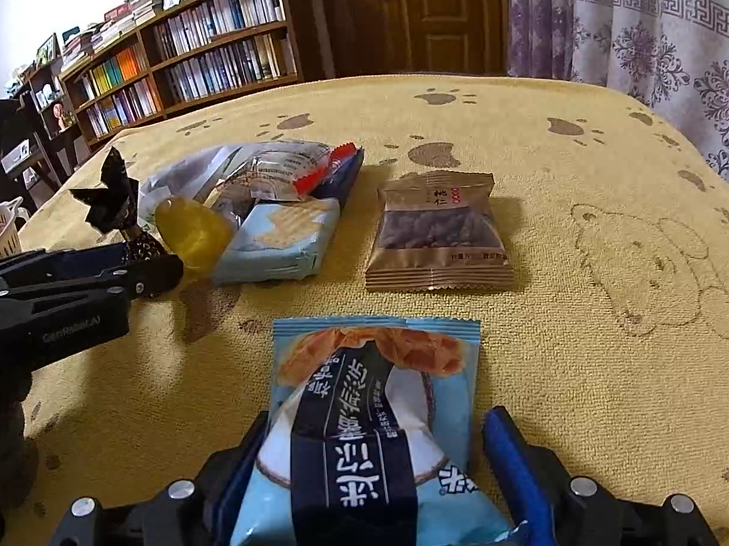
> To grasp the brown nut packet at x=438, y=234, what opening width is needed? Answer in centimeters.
5.5 cm
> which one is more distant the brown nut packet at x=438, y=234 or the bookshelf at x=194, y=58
The bookshelf
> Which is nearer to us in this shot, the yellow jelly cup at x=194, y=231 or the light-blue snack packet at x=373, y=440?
The light-blue snack packet
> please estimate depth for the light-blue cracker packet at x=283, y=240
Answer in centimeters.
16.8 cm
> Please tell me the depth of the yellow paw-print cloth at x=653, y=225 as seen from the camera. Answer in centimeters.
17.3 cm
